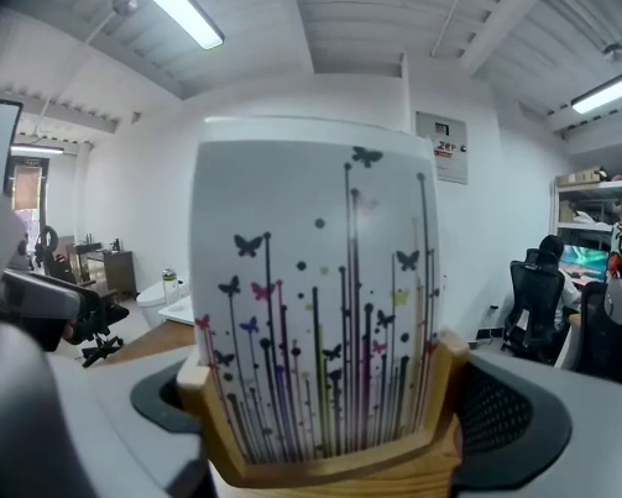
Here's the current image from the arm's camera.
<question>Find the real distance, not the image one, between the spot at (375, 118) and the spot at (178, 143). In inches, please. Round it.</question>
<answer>My estimate is 85 in.</answer>
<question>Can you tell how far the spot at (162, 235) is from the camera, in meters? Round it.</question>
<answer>Roughly 2.01 m from the viewpoint.</answer>
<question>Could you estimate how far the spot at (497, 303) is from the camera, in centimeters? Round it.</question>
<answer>I'd estimate 132 cm.</answer>
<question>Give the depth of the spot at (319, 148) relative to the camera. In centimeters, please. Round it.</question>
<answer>About 8 cm from the camera.</answer>
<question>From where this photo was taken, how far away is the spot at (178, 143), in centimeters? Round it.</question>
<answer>The camera is 185 cm from the spot at (178, 143).</answer>
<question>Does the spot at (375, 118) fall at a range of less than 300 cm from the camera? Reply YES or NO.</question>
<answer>YES</answer>
